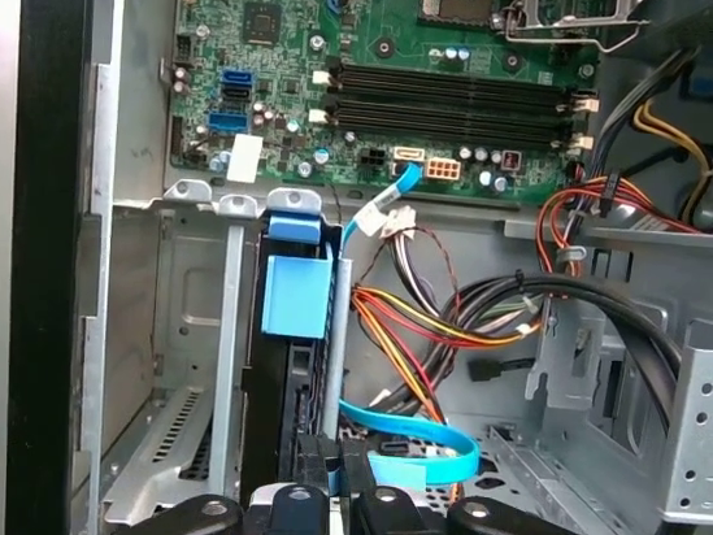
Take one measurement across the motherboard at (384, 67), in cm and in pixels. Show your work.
Physical span ≈ 24.1 cm
Edge pixels: (174, 53), (592, 81)
Span in the image = √((592 - 174)² + (81 - 53)²) = 419 px
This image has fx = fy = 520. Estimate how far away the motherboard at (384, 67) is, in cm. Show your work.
Depth = focal length × physical span / span in the image = 520 × 24.1 / 419 = 29.9 cm
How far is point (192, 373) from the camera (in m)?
0.328
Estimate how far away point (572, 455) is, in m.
0.288
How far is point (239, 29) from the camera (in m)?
0.291
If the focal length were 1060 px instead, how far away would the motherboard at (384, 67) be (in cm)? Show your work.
Depth = focal length × physical span / span in the image = 1060 × 24.1 / 419 = 61.0 cm
